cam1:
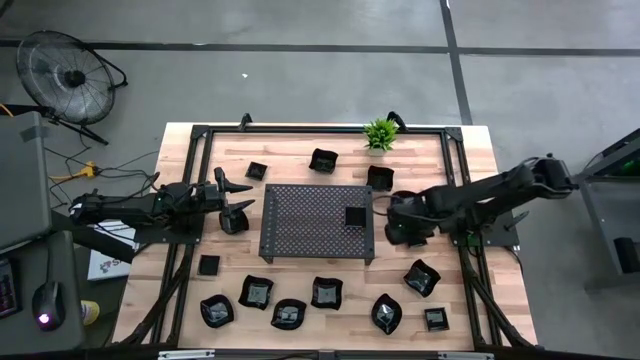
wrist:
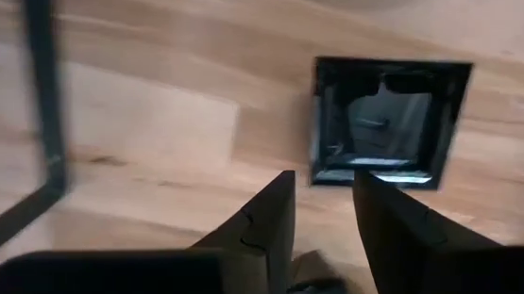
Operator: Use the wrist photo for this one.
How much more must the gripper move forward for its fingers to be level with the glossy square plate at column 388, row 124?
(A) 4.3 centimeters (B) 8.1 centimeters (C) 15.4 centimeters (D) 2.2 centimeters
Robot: (A)
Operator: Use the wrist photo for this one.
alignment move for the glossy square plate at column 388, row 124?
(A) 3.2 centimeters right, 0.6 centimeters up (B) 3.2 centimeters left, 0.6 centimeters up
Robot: (A)
